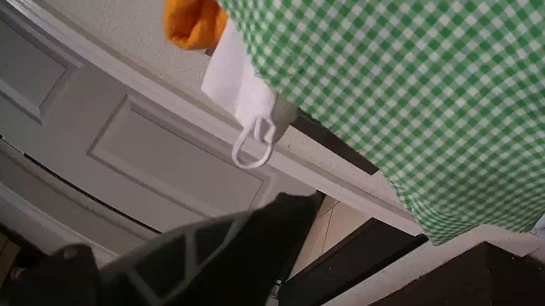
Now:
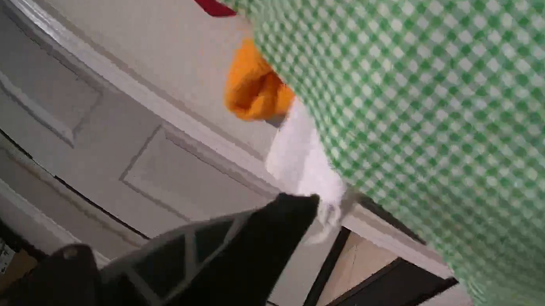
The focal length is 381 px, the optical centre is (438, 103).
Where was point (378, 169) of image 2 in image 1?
[303, 74]
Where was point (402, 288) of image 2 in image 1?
[375, 249]
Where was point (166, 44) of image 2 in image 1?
[123, 5]
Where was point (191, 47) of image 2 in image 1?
[148, 8]
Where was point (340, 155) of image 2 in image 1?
[266, 62]
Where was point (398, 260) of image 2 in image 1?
[371, 220]
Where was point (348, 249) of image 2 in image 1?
[323, 214]
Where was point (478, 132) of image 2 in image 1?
[392, 25]
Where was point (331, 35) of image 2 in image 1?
out of view
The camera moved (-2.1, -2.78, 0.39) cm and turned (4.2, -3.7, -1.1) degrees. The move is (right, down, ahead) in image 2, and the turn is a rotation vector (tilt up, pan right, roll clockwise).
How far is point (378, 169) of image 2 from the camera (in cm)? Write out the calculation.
Same point in image 1: (303, 74)
Lens distortion: small
With the camera's turn undone = (303, 74) rotated by (-4.2, 3.7, 1.1) degrees = (331, 100)
Disparity in y = 100 - 169 = -69 px
Pixels from centre = 100 - 103 = -3 px
Depth = (focal length · move down - pixels from centre · move ahead) / disparity = (381 · (-2.78) - (-3) · 0.39) / (-69) = (-1059.18 - (-1.17)) / (-69) = -1058.01 / (-69) = 15.3 cm
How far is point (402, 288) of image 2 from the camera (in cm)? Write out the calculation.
Same point in image 1: (375, 249)
Lens distortion: too large to triangulate
Depth by eye ≈ 97.6 cm
